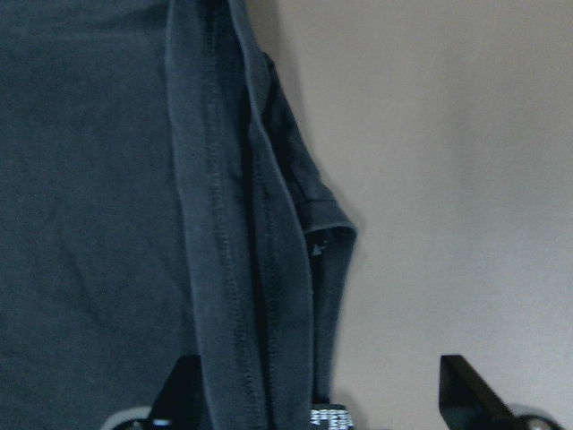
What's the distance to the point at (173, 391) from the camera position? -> 11.9 cm
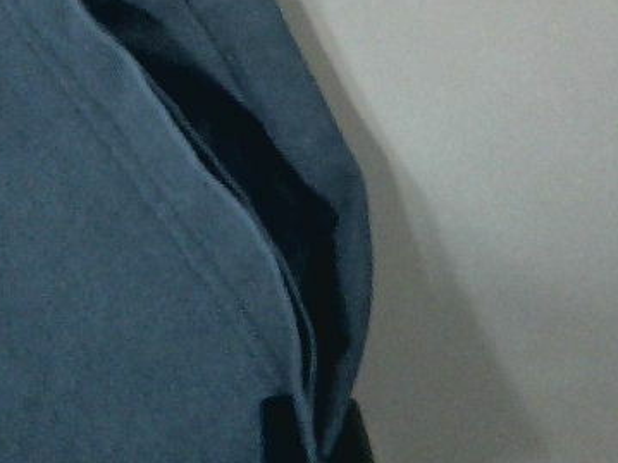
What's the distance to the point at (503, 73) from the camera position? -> 16.0 cm
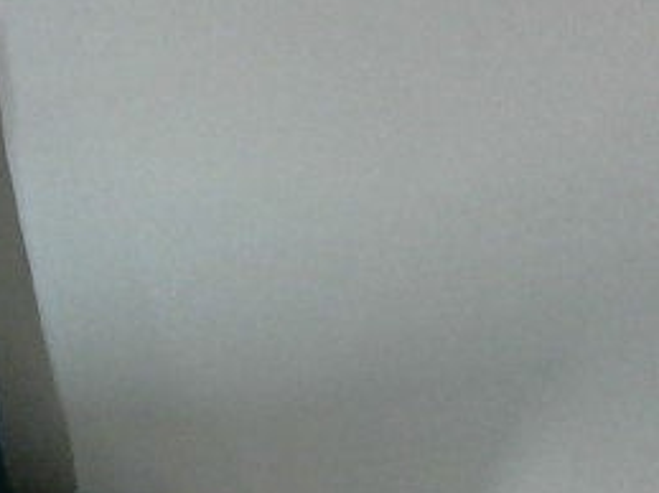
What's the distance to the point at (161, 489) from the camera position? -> 27.1 cm
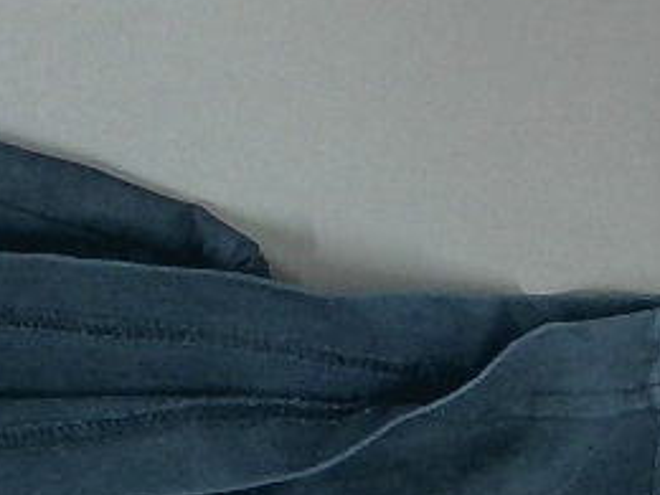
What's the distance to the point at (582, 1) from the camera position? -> 28.7 cm
